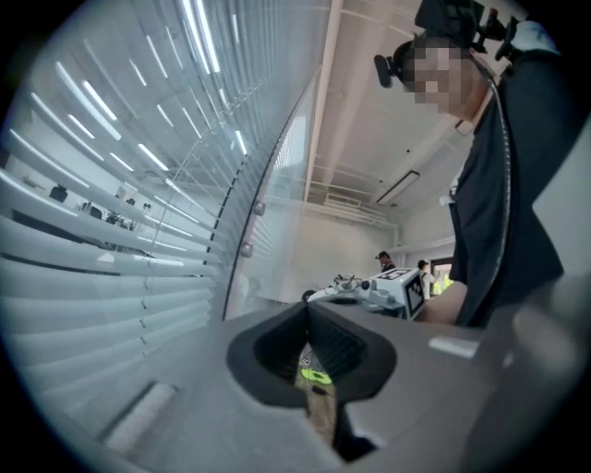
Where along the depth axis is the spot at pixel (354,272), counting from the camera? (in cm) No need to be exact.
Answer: 374
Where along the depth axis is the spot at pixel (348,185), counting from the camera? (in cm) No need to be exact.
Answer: 366
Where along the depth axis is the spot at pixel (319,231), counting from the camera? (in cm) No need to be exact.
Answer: 397
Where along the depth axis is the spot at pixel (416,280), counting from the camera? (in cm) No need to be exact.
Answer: 17
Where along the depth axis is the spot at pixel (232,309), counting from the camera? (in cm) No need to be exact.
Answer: 25
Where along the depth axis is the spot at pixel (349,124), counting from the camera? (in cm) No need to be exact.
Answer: 202
